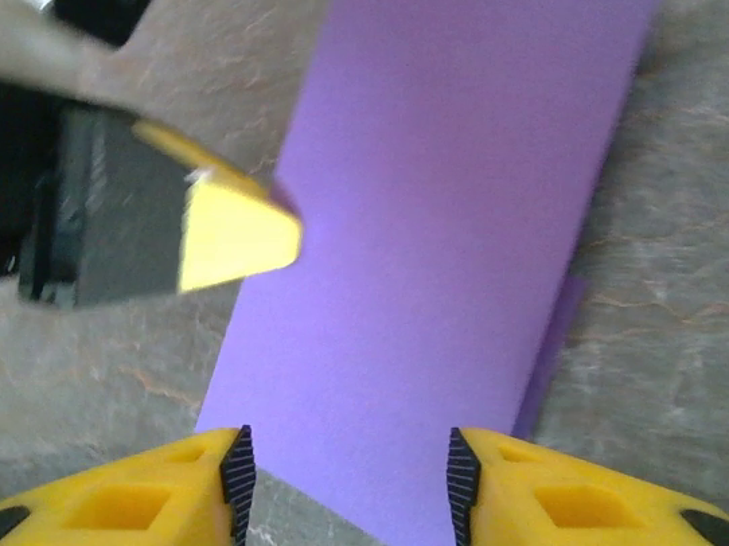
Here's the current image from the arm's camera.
sensor-to-pixel column 413, row 440 distance ... 15.8 cm.
Euclidean pixel column 143, row 166–pixel column 413, row 440 ... 11.2 cm.
estimated depth of pixel column 522, row 409 ... 15.2 cm.
